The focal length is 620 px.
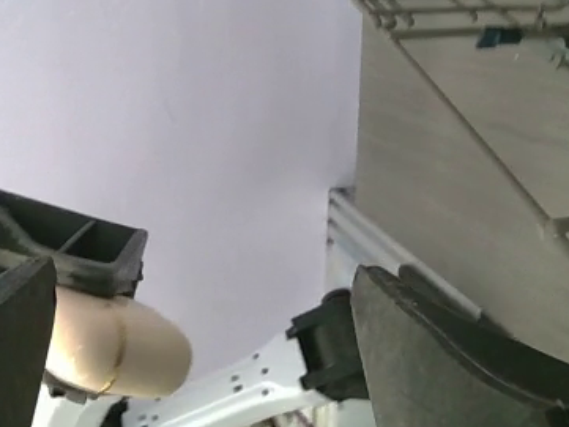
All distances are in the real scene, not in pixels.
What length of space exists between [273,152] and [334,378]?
0.366 metres

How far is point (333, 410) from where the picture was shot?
94.5cm

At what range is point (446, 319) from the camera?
0.106 metres

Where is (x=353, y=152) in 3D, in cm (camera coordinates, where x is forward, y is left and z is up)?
(84.4, -9.1, 8.3)

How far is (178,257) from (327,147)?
0.807ft

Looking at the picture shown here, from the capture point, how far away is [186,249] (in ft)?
2.692

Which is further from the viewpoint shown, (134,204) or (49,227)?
(134,204)

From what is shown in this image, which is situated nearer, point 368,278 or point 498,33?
point 368,278

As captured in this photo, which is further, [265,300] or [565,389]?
[265,300]

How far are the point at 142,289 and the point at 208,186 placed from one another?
0.545 ft

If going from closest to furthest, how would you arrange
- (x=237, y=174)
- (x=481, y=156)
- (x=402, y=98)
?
(x=481, y=156) → (x=402, y=98) → (x=237, y=174)

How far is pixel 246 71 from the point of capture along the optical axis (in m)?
0.757

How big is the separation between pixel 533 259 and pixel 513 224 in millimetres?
33

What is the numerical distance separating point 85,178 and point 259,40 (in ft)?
0.893

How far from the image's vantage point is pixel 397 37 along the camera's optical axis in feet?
1.083

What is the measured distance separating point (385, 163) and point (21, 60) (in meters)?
0.426

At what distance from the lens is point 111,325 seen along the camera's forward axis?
16.6 centimetres

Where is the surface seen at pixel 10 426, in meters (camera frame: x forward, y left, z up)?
(0.112, 0.052, -0.040)

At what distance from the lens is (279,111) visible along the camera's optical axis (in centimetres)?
79.0

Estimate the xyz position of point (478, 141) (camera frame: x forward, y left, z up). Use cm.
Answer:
(50.9, -15.3, 5.8)

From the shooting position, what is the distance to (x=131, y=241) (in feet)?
0.793

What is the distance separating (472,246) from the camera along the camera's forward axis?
56.1 centimetres

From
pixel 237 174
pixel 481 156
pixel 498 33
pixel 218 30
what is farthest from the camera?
pixel 237 174
